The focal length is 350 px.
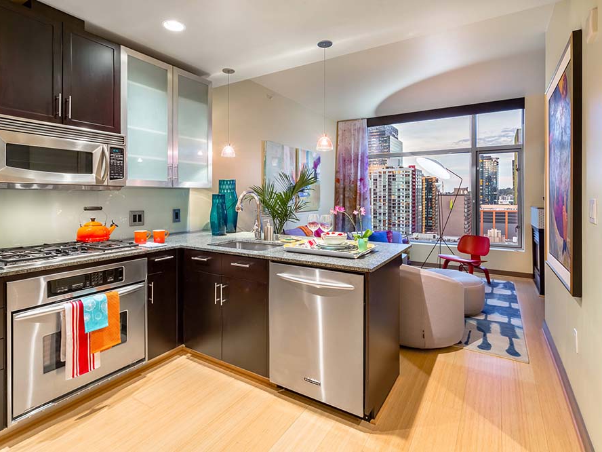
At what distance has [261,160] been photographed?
14.9 ft

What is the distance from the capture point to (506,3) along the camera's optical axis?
2.34 m

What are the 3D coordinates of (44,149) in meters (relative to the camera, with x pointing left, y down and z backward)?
(1.62, -0.48, -2.13)

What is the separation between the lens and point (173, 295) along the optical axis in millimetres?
2619

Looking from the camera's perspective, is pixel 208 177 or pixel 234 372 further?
pixel 208 177

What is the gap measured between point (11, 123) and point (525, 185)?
6.14 meters

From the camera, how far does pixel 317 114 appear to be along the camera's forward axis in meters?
6.24

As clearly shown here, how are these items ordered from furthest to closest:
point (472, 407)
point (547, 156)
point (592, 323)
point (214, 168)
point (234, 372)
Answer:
point (214, 168) > point (547, 156) > point (234, 372) > point (472, 407) > point (592, 323)

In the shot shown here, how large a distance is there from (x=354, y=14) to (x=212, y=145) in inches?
77.9

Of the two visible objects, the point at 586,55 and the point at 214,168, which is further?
the point at 214,168

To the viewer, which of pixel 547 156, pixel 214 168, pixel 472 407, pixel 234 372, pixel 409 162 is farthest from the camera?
pixel 409 162

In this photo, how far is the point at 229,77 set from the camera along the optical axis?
3.56 meters

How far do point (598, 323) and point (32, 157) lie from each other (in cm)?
311

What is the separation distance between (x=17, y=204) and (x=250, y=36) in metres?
2.05

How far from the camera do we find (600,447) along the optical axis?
1.56 meters

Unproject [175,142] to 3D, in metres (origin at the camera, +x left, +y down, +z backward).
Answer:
(1.11, -0.74, -3.03)

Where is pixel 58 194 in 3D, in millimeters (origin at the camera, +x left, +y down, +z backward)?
(1765, -229, -2469)

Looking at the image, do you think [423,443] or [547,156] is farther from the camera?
[547,156]

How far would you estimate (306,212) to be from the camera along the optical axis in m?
5.85

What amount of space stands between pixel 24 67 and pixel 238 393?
2.39m

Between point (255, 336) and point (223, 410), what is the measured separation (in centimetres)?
46

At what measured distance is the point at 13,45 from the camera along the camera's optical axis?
6.48ft

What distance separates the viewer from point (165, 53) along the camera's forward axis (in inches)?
117
